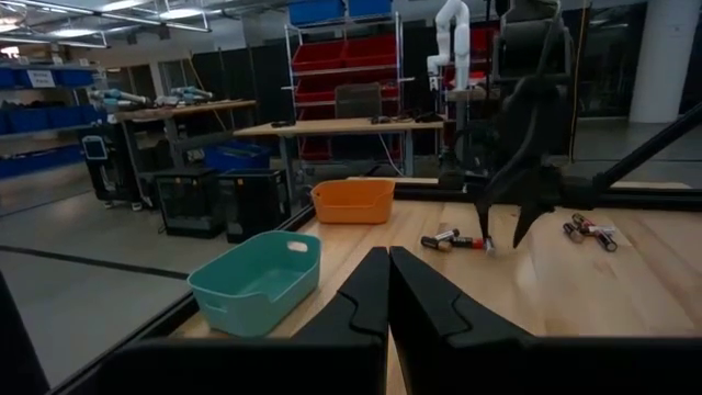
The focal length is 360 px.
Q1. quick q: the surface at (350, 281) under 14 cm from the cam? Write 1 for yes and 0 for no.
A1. 1

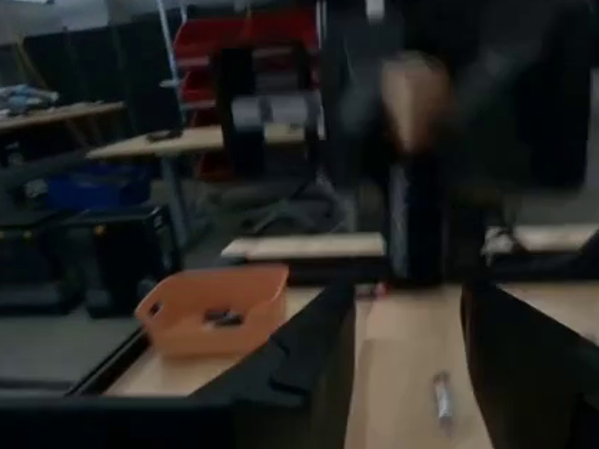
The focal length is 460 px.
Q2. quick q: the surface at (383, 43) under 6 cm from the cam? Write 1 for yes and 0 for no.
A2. 0

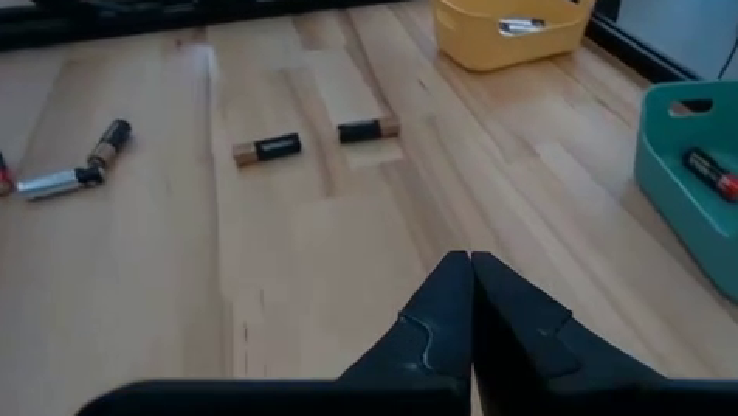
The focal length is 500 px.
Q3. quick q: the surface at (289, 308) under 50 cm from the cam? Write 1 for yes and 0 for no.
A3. 1

